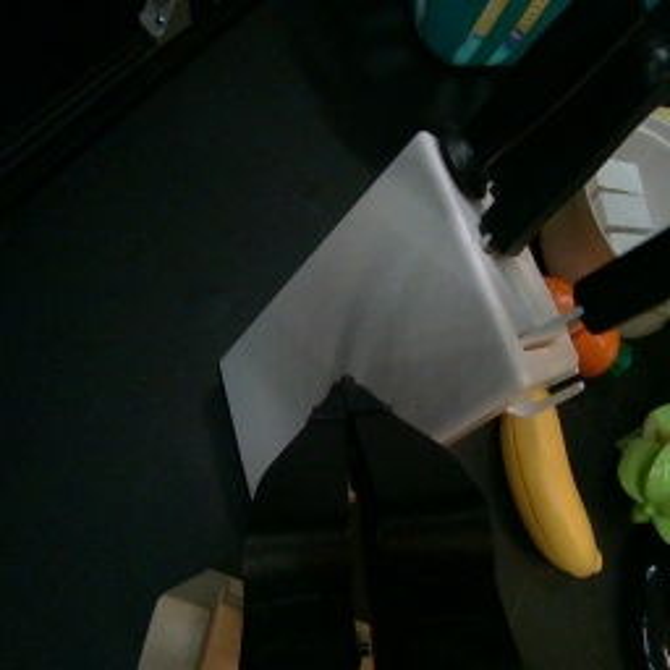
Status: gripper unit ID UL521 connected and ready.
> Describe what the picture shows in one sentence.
A black gripper reaches over a pale knife block with black-handled utensils on a dark surface, with a banana, an orange item, a green leafy item and a bowl holding white blocks nearby.
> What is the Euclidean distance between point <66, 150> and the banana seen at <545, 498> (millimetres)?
About 295 millimeters, straight-line.
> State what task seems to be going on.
Possibly reaching toward or pushing a knife block
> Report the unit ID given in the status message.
UL521
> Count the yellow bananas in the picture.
There is one banana.
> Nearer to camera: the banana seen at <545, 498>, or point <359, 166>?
The banana seen at <545, 498> is closer.
